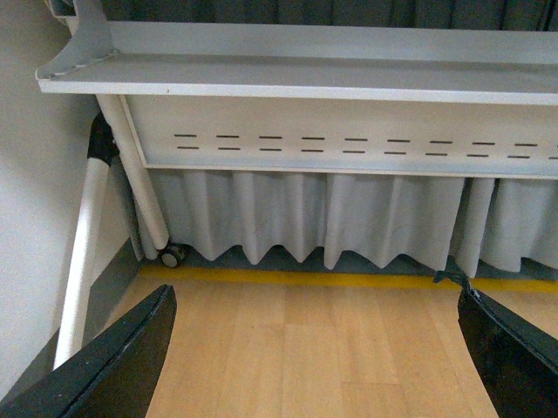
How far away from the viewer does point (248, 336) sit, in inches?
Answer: Point (248, 336) sits about 31.0 inches away.
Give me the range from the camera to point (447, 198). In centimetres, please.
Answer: Roughly 81.4 centimetres from the viewpoint.
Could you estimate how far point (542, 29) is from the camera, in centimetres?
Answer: Close to 69.4 centimetres.
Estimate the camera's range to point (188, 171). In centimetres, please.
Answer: Estimated at 82.3 centimetres.
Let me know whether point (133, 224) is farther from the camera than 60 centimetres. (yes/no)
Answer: Yes.
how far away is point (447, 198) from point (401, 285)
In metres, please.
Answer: Best guess: 0.253 metres.
